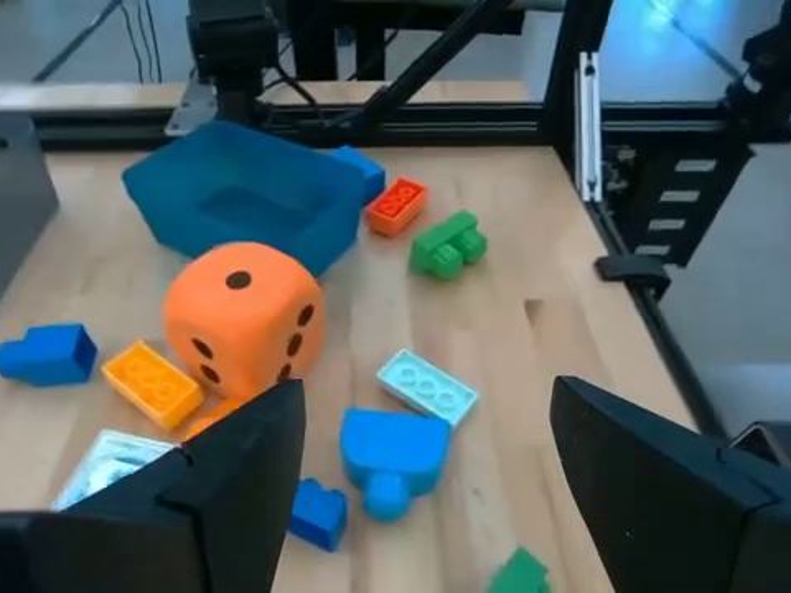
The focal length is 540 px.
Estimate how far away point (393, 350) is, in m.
0.404
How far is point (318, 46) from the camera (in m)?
0.893
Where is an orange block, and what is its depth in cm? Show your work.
Location: (152, 384)
Edges: (134, 404), (169, 363)
Size in the image = √((169 - 134)² + (404 - 363)²) = 54 px
Actual size ≈ 3.4 cm
Depth = focal length · actual size / size in the image = 540 · 3.4 / 54 = 34.0 cm
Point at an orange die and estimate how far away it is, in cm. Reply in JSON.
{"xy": [244, 313], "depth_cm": 31.9}
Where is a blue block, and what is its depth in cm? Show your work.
Location: (394, 443)
Edges: (382, 519), (398, 414)
Size in the image = √((398 - 382)² + (519 - 414)²) = 106 px
Actual size ≈ 6.0 cm
Depth = focal length · actual size / size in the image = 540 · 6.0 / 106 = 30.6 cm
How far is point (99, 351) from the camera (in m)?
0.401
